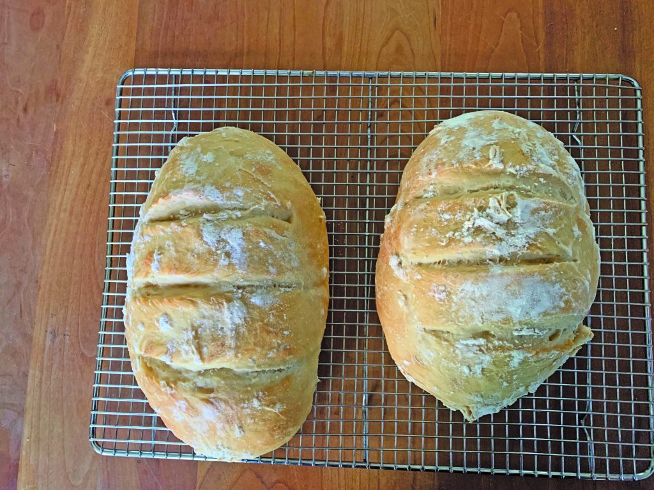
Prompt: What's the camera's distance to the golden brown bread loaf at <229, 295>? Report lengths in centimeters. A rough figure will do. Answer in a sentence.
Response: Relative to the camera, the golden brown bread loaf at <229, 295> sits at a depth of 43 cm.

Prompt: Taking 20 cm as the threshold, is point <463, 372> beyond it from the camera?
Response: Yes.

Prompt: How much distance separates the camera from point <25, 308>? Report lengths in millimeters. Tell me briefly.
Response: Measured from the camera, point <25, 308> is 547 mm away.

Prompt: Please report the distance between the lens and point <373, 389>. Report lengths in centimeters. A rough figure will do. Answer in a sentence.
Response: In this image, the depth of point <373, 389> is roughly 52 cm.

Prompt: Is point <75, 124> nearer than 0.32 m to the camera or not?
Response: No.

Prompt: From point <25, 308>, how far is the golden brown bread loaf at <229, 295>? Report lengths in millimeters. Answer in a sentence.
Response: Going straight from point <25, 308> to the golden brown bread loaf at <229, 295> covers 248 mm.

